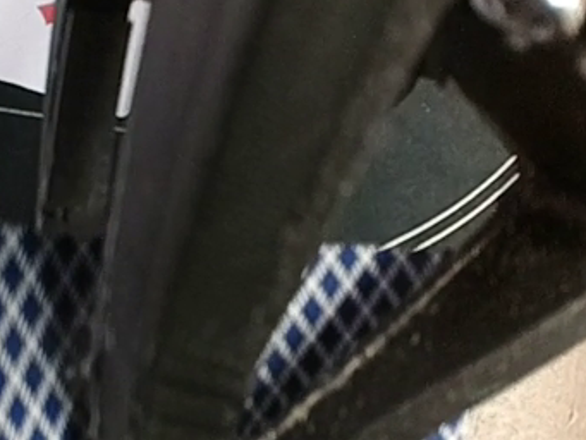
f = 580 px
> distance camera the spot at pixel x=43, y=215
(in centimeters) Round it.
9 centimeters
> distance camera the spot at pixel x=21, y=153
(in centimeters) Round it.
17 centimeters
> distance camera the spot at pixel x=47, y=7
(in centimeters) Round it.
19 centimeters
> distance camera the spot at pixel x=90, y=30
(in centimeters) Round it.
8 centimeters
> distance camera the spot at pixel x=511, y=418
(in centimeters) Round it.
17 centimeters
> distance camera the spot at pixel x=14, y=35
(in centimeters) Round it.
18 centimeters
